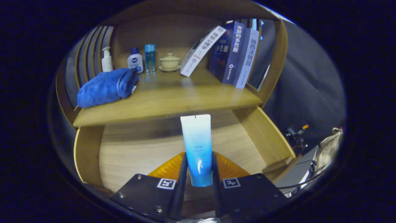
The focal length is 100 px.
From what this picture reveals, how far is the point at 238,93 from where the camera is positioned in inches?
10.46

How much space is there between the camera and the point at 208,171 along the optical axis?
0.114 m

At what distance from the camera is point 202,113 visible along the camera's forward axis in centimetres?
20.1

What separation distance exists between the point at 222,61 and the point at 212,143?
288mm

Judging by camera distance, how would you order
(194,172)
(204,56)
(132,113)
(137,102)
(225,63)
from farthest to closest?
(204,56)
(225,63)
(137,102)
(132,113)
(194,172)

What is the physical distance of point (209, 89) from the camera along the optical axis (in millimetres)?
260

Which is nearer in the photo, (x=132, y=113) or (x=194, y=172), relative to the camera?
(x=194, y=172)

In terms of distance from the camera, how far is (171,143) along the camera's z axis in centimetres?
25.0

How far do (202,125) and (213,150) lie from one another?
15.8 centimetres

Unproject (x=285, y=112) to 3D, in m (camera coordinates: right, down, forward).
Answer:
(0.878, -0.040, 0.770)

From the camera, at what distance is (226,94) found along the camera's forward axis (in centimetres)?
24.9

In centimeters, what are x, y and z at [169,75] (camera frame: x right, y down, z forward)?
(-10.5, -15.8, 31.4)

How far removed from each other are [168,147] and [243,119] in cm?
25.0

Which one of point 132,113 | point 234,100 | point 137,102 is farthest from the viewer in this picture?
point 234,100

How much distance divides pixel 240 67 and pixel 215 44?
0.589 feet

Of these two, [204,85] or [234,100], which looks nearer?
[234,100]

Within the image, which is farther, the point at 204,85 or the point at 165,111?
the point at 204,85

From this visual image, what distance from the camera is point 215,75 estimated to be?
34.1cm

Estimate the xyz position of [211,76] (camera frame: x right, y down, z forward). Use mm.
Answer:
(43, -169, 349)

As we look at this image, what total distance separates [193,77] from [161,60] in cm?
14.7

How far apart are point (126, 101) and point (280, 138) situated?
14.77 inches

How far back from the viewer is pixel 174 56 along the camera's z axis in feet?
1.220

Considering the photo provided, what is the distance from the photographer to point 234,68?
0.870ft
